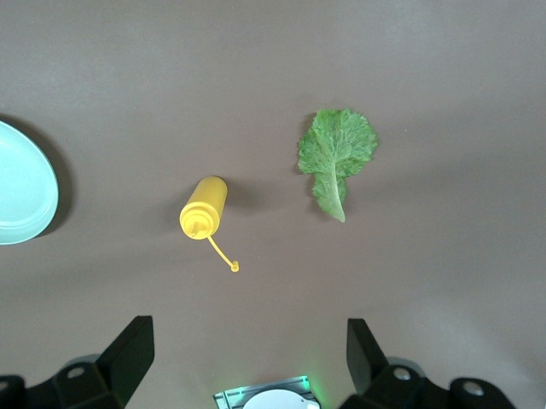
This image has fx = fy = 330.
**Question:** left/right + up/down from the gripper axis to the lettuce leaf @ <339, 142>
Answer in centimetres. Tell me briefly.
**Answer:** Move 11.1 cm right and 11.5 cm up.

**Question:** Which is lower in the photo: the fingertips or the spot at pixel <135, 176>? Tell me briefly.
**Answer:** In the photo, the fingertips appear lower than the spot at pixel <135, 176>.

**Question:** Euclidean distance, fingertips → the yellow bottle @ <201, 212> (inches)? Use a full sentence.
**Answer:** The straight-line distance between the gripper tips and the yellow bottle @ <201, 212> is 9.4 in.

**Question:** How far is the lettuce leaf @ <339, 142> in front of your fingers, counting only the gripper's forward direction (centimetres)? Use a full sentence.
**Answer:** Projected onto the approach axis, the distance from the fingertips to the lettuce leaf @ <339, 142> comes to 34.5 cm.

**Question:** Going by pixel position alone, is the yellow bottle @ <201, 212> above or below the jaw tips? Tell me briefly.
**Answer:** The yellow bottle @ <201, 212> appears above the jaw tips in the photo.

